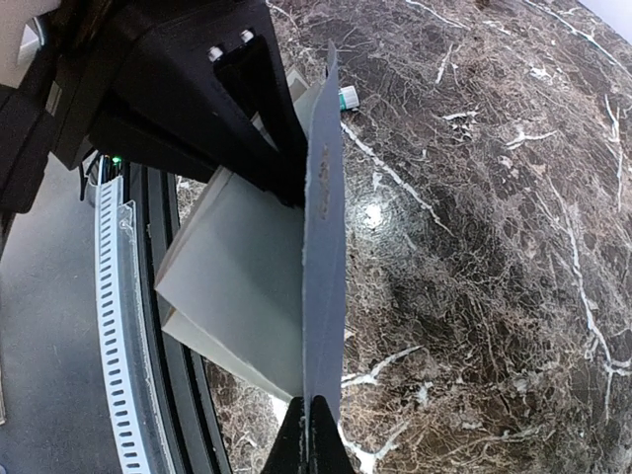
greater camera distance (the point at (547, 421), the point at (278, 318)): the point at (547, 421)
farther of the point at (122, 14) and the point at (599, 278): the point at (599, 278)
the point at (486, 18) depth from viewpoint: 36.6 cm
